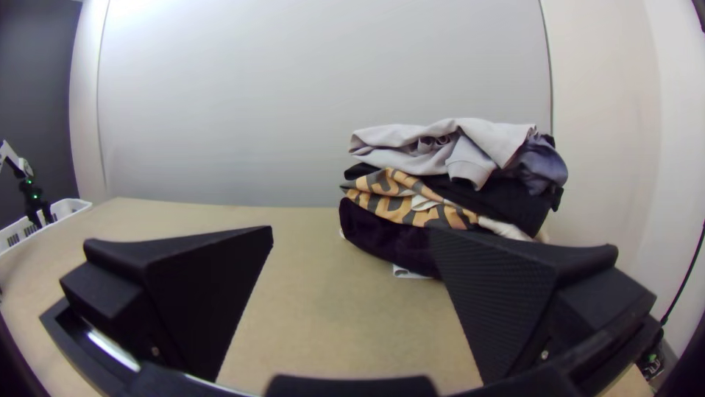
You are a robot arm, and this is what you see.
In this photo, of the spot at pixel x=433, y=159 and the spot at pixel x=479, y=328, the one closer to the camera is the spot at pixel x=479, y=328.
In this photo, of the spot at pixel x=335, y=284 and the spot at pixel x=425, y=355, the one closer to the camera is the spot at pixel x=425, y=355.
In this photo, of the spot at pixel x=262, y=90 and the spot at pixel x=404, y=376, the one closer to the camera is the spot at pixel x=404, y=376.
The Euclidean distance from the spot at pixel x=425, y=355 to the spot at pixel x=437, y=110 measures fifty-eight centimetres.
The distance separating the spot at pixel x=335, y=284 and the spot at pixel x=479, y=328 is roughly twenty-seven centimetres.
distance from the spot at pixel x=433, y=159 to the spot at pixel x=262, y=90 is roughly fifty-three centimetres
The distance from the camera to the spot at pixel x=437, y=110 is sixty-one centimetres.
